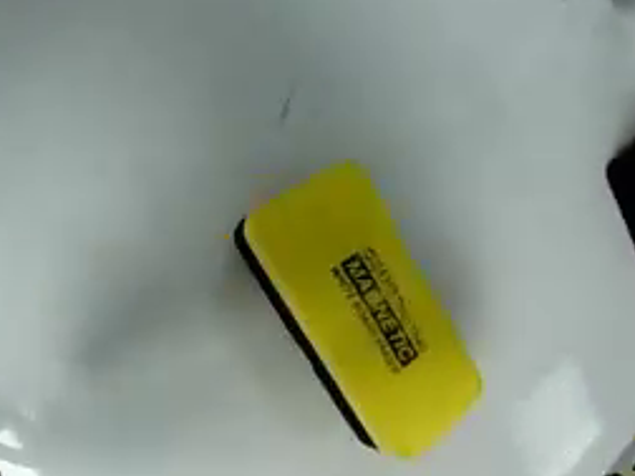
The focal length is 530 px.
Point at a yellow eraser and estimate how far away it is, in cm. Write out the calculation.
Location: (326, 253)
Edges: (304, 351), (423, 280)
Apparent span = √((423 - 304)² + (351 - 280)²) = 139 px
Actual span ≈ 5.3 cm
Distance from the camera = focal length × actual span / apparent span = 530 × 5.3 / 139 = 20.2 cm
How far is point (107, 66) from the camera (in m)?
0.20
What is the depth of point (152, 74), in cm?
20.1
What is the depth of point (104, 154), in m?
0.19
